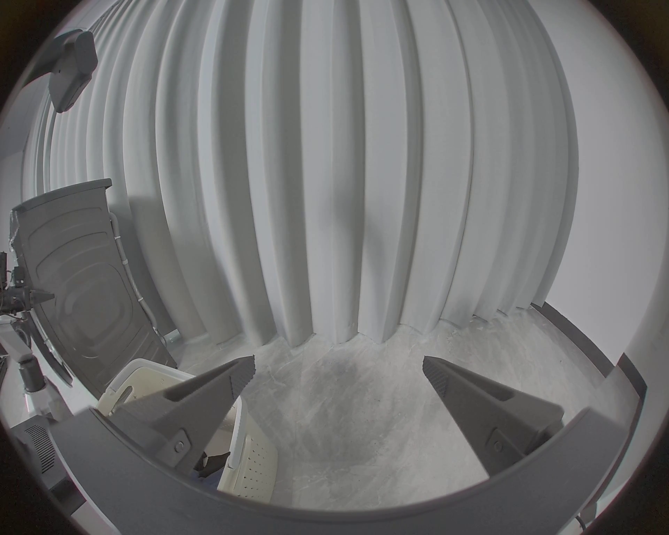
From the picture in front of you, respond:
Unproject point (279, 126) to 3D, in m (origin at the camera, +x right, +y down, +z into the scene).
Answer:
(-0.166, -0.422, 0.445)

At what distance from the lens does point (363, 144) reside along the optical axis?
0.517m

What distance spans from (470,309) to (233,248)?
1071mm

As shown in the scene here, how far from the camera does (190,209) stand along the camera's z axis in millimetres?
548

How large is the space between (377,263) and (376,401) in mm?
506

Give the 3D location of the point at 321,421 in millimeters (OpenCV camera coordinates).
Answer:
(-44, 512, 489)

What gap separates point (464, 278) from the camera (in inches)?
28.75

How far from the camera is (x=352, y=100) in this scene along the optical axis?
42.8 cm

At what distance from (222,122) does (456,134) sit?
75.9cm

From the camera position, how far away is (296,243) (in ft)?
2.059

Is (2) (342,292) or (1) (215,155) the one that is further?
(2) (342,292)

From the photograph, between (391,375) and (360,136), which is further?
(391,375)

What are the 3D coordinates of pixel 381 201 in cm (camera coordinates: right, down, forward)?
(15.4, -21.8, 56.8)

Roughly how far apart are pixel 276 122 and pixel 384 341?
948mm

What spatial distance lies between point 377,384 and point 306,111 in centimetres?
98.6

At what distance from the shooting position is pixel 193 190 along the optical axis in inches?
21.10

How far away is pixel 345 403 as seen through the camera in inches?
21.66

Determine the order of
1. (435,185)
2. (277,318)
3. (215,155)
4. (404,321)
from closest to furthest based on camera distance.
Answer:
(215,155), (435,185), (277,318), (404,321)

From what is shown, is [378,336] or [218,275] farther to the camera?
[378,336]

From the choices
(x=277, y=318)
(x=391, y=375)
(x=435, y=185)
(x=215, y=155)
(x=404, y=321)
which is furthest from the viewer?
(x=404, y=321)

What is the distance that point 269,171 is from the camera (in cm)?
47.9

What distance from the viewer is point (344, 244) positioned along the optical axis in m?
0.610

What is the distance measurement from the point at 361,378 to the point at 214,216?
0.810 metres
